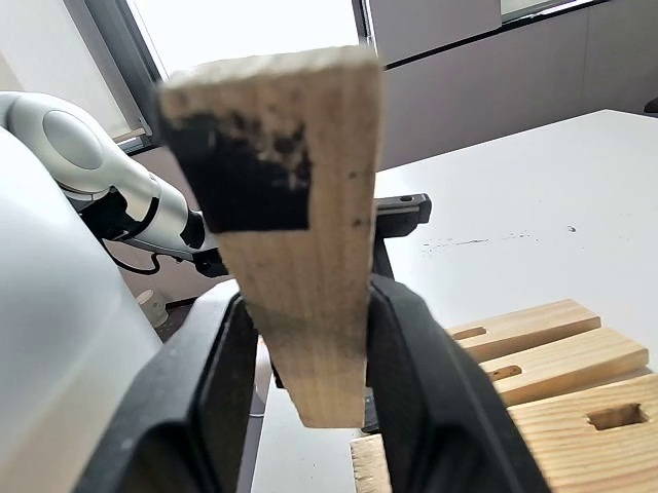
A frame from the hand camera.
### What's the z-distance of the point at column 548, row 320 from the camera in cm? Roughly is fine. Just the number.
29

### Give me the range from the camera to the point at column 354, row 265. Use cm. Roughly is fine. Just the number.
7

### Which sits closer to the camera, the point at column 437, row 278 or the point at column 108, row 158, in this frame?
point at column 108, row 158

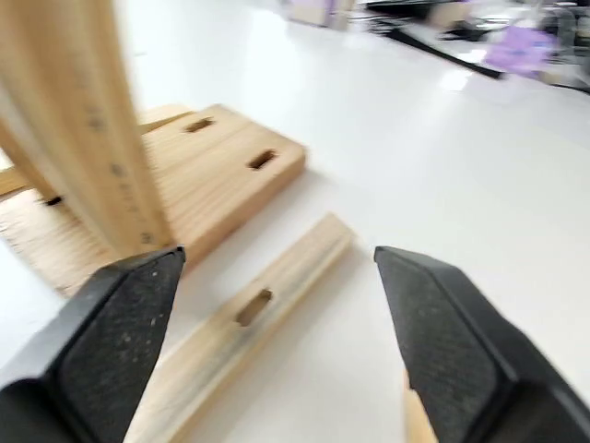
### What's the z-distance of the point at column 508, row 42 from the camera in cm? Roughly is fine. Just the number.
57

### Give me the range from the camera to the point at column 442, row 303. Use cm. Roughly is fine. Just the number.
6

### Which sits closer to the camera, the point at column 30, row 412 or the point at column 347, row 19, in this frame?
point at column 30, row 412

